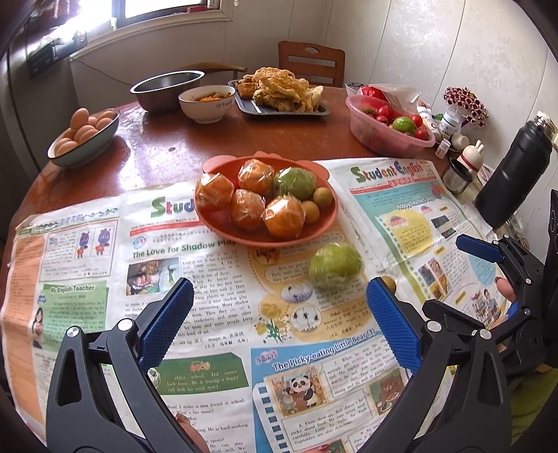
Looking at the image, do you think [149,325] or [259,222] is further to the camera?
[259,222]

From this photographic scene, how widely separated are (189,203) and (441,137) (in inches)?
25.94

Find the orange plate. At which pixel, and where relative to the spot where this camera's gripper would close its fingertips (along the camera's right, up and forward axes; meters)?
(310, 229), offset (0.033, 0.028, 0.093)

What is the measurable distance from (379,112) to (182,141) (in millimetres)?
418

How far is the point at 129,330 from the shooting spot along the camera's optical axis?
0.200 ft

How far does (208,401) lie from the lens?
12.0 cm

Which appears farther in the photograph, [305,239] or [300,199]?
[300,199]

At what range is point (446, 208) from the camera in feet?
0.998

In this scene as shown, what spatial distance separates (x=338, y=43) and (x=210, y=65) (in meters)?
0.779

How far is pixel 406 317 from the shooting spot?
7.4cm

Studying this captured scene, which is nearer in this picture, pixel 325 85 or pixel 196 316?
pixel 196 316

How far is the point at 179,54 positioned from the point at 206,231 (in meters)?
1.161

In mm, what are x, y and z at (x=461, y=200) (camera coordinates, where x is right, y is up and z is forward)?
(396, 49, 339)

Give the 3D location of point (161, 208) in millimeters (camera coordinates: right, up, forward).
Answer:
(-138, 17, 227)

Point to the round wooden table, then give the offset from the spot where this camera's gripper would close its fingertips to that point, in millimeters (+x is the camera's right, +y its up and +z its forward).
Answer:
(167, 153), offset (-182, 148, 176)

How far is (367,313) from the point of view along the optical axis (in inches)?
7.23

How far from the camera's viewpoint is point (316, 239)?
0.232m

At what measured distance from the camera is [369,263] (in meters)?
0.221

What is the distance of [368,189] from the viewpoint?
0.983 ft
